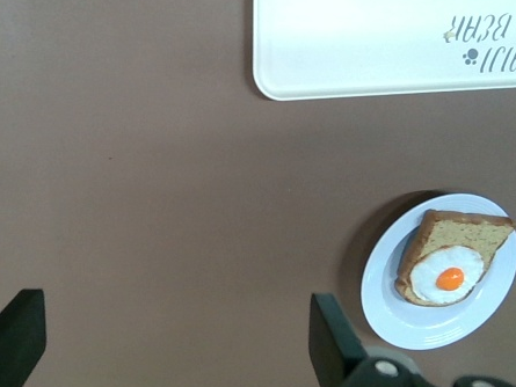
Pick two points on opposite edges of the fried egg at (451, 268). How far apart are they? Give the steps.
True span ≈ 8.6 cm
Edge pixels: (422, 298), (471, 249)
Apparent span = √((471 − 422)² + (298 − 249)²) = 69 px
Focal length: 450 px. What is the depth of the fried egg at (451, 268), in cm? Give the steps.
Distance = focal length × true span ÷ apparent span = 450 × 8.6 ÷ 69 = 56.1 cm
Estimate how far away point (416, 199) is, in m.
0.56
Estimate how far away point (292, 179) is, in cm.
52.6
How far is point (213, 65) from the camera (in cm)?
47.4
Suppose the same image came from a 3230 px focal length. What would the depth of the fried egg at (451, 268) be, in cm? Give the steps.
Distance = focal length × true span ÷ apparent span = 3230 × 8.6 ÷ 69 = 402.6 cm
